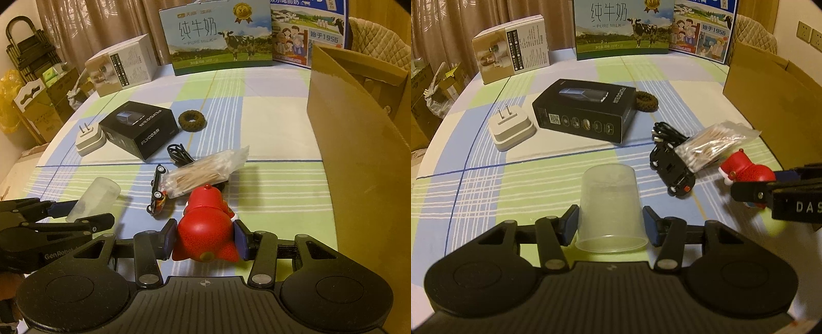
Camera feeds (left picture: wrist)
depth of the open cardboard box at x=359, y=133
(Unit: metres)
0.114 m
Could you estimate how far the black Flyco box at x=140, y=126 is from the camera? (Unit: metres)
0.261 m
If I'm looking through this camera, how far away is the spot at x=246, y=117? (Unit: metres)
0.305 m
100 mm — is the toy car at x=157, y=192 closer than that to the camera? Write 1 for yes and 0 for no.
0
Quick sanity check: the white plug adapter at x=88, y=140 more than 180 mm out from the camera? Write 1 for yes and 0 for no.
1
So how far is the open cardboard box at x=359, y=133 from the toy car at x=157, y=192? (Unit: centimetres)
20.3 cm
